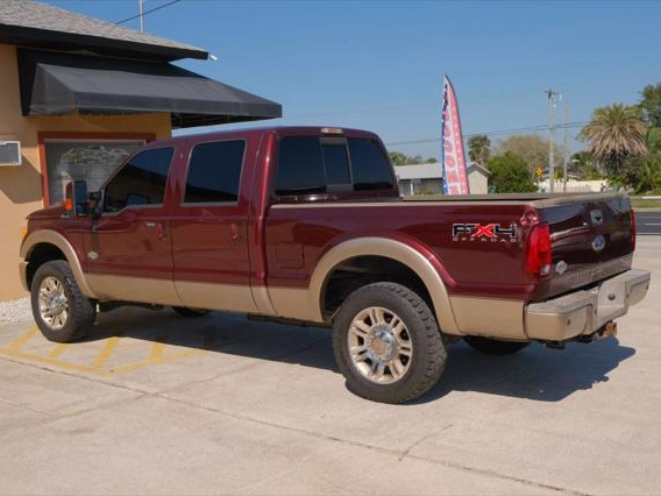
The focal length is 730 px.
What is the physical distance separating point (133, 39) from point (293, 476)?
915 centimetres

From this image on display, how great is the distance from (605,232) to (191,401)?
3.40m

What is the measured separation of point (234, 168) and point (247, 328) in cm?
276

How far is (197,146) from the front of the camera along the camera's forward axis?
21.7ft

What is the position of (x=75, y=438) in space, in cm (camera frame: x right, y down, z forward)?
(-172, 128, 497)

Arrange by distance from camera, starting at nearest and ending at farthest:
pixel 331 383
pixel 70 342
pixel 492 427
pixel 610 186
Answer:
pixel 492 427
pixel 331 383
pixel 70 342
pixel 610 186

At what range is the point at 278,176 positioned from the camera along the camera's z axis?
20.0ft

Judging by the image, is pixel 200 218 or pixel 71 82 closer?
pixel 200 218

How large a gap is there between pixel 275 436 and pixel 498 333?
1.64 metres

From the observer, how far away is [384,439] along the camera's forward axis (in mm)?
4733

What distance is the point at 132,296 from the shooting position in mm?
7208

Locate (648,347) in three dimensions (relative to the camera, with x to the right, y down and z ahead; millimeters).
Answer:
(3042, 951, 6964)

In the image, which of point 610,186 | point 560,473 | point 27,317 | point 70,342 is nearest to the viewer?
point 560,473

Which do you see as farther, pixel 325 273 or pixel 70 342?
pixel 70 342

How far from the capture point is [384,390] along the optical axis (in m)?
5.37

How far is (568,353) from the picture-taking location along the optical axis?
682 centimetres

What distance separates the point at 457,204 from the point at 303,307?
5.21 feet

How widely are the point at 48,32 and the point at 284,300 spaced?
6.42 meters

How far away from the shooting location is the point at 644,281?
5.73 m

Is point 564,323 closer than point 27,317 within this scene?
Yes

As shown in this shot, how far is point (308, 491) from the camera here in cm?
401

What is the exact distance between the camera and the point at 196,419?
17.3ft

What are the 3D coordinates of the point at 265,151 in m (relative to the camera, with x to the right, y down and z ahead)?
(-0.53, -0.79, 6.06)
